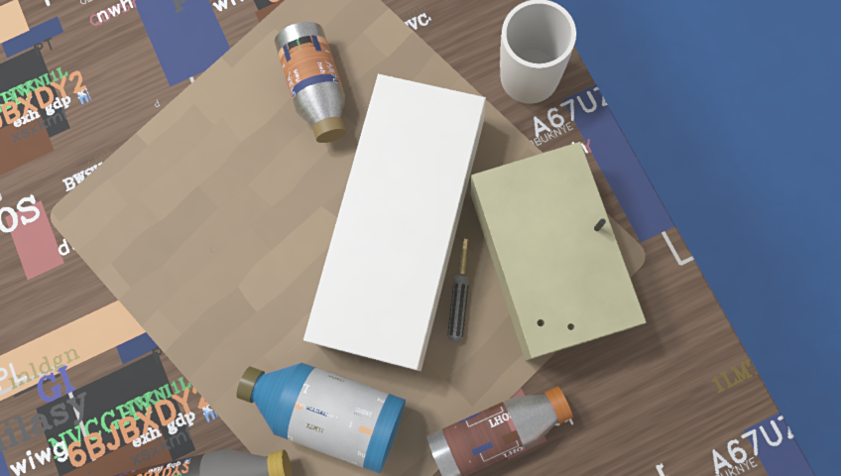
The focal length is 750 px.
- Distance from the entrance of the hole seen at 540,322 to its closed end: 0.012 m
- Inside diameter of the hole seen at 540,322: 0.006 m
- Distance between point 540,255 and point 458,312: 0.100 m
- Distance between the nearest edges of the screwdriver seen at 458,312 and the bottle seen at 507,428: 0.066 m
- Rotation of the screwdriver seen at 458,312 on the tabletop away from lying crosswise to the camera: 83 degrees
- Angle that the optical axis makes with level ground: 78 degrees
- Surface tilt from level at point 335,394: 35 degrees
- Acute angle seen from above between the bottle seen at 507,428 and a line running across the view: 24 degrees
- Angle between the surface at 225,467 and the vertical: 53 degrees
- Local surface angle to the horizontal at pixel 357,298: 0 degrees
